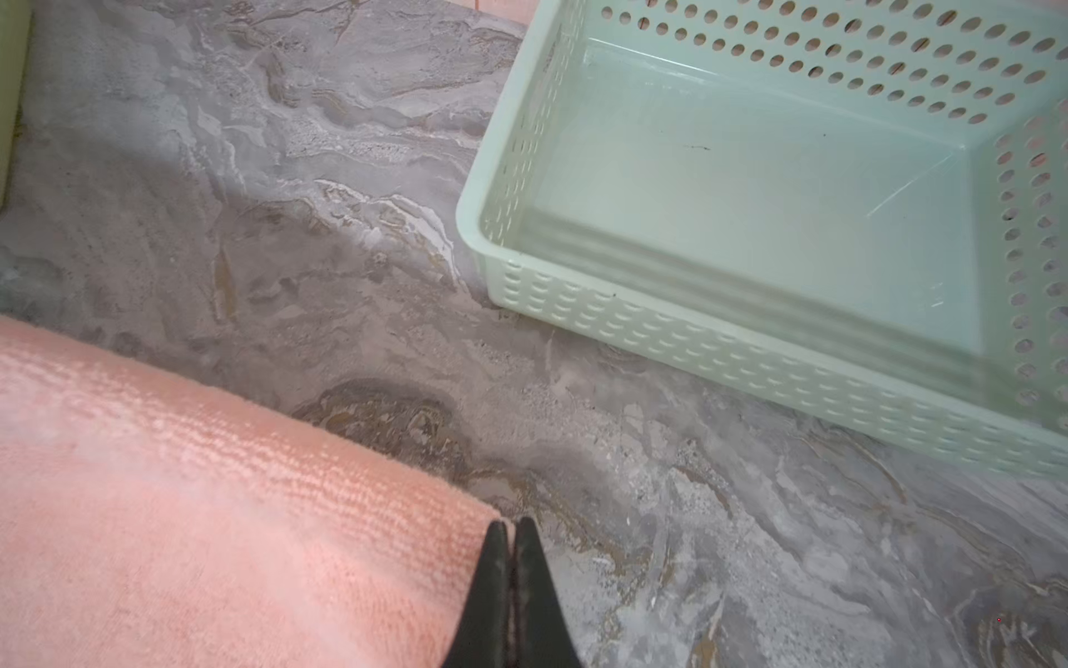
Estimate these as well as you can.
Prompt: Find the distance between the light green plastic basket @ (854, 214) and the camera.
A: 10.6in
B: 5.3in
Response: A

